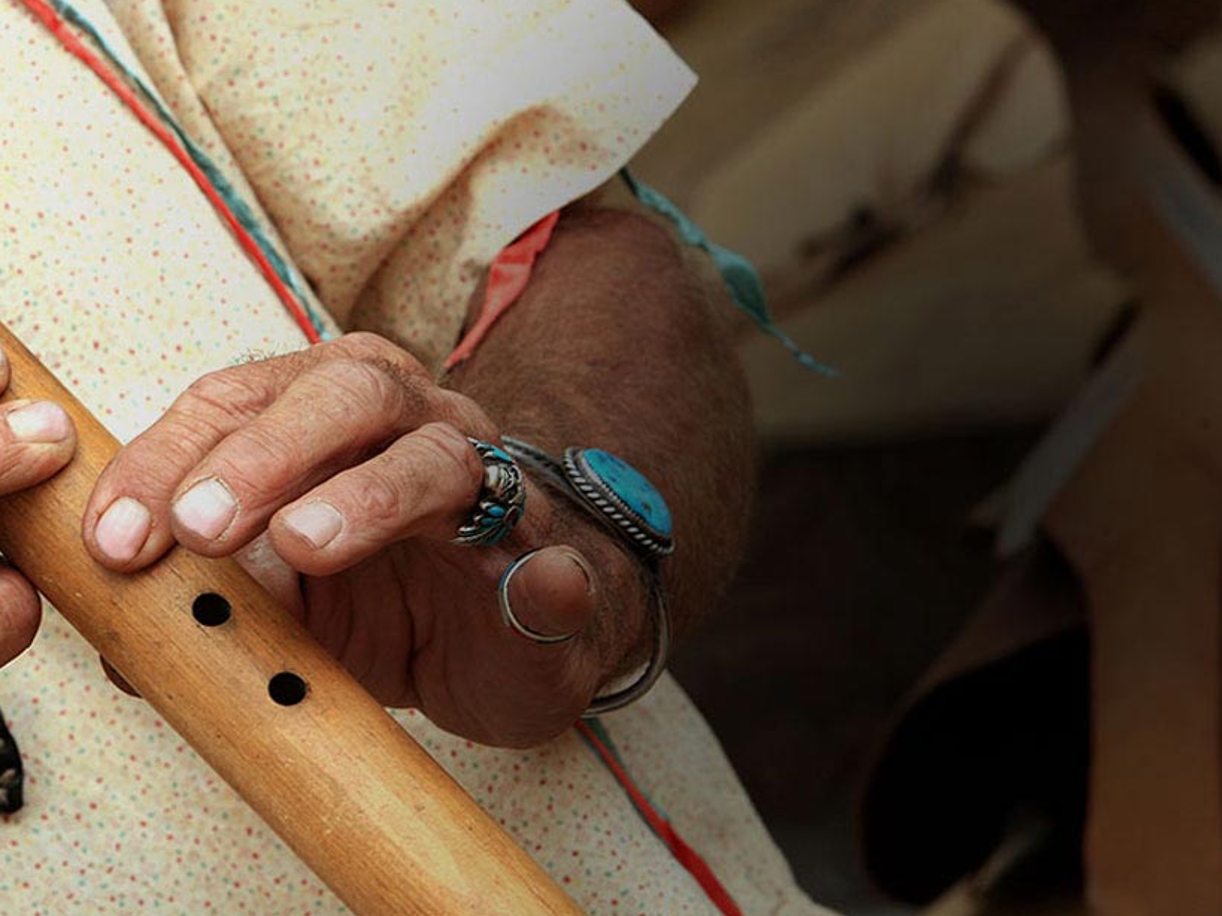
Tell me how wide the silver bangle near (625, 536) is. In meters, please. 0.06 m or so.
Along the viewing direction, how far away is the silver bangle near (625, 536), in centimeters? Close to 75 cm.
